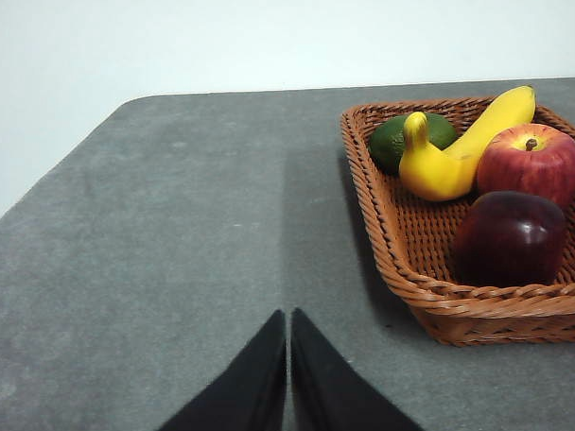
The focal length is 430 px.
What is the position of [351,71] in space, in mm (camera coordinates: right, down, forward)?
(103, -233, 696)

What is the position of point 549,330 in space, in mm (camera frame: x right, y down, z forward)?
(144, 63, 236)

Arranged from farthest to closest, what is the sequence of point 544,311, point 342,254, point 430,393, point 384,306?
point 342,254, point 384,306, point 430,393, point 544,311

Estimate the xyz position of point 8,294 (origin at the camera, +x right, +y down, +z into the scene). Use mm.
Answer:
(-201, 57, 311)

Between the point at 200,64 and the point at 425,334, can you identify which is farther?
the point at 200,64

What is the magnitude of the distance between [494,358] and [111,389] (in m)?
0.22

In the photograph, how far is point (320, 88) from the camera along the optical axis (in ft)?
2.33

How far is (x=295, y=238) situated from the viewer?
1.160ft

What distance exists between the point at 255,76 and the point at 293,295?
492 mm

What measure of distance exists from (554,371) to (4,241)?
41.6cm

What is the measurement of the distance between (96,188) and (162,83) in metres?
0.32

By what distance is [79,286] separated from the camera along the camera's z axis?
1.033 feet

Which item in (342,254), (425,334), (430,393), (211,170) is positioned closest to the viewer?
(430,393)

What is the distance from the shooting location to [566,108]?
583 mm

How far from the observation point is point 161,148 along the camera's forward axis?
1.728 ft

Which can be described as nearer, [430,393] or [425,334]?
[430,393]

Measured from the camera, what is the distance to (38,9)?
2.101 ft

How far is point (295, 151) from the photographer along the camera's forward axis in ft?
1.65

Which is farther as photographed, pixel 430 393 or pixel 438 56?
pixel 438 56

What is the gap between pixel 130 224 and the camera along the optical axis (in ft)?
1.25

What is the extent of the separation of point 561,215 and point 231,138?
1.280 feet

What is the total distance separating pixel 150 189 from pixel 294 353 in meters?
0.36

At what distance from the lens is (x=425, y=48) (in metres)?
0.68
